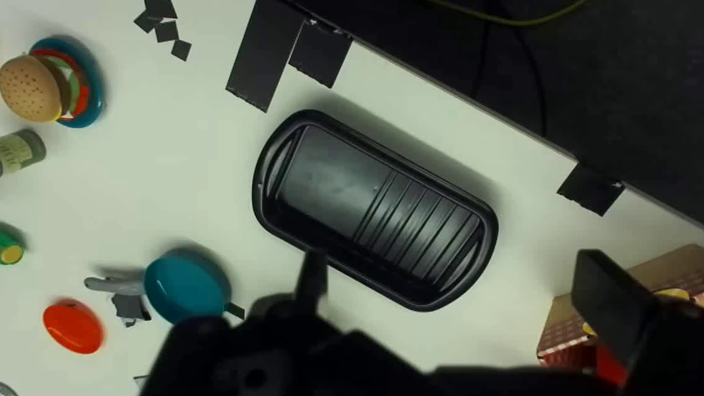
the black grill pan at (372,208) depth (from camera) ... 494 millimeters
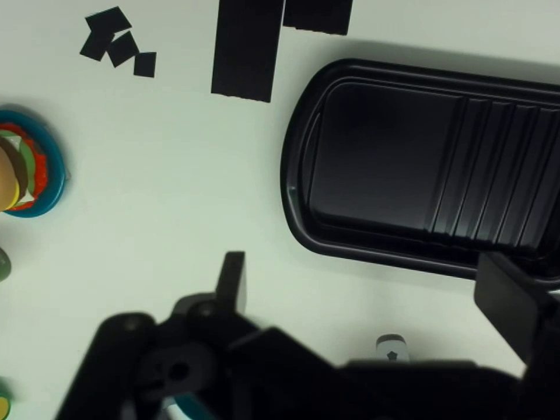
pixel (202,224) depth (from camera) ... 387 millimeters
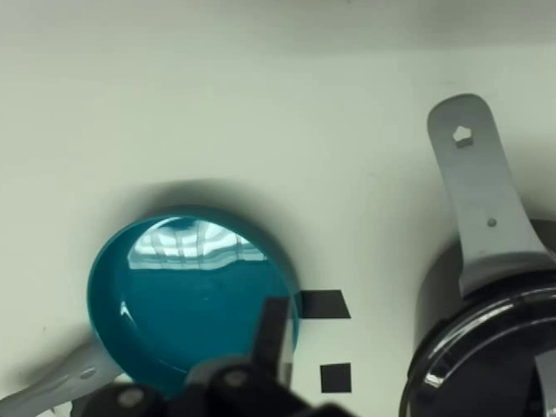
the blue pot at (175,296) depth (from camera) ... 345 millimeters
